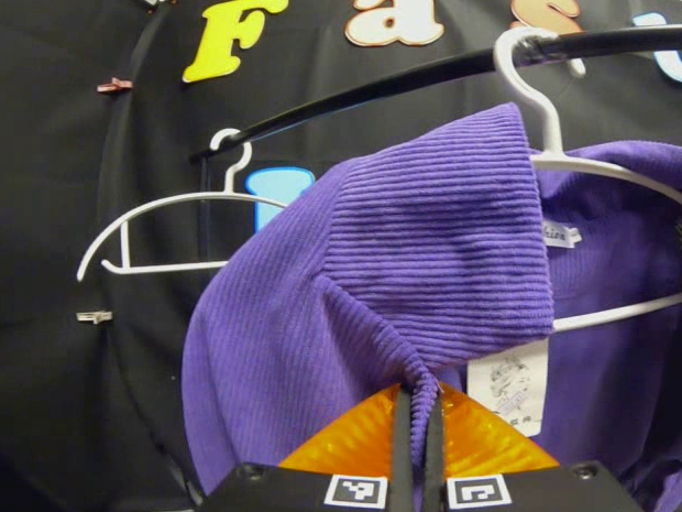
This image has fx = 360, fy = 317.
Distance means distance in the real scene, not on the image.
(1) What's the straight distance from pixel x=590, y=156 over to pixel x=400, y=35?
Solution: 724 mm
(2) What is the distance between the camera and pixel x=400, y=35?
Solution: 659 mm
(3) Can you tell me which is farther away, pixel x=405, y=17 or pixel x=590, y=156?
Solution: Pixel x=405, y=17
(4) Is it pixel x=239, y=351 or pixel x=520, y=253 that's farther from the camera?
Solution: Pixel x=239, y=351
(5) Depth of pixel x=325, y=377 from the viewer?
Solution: 139 mm
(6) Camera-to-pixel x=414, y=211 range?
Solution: 129 mm
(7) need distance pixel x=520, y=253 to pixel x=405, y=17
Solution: 844 mm
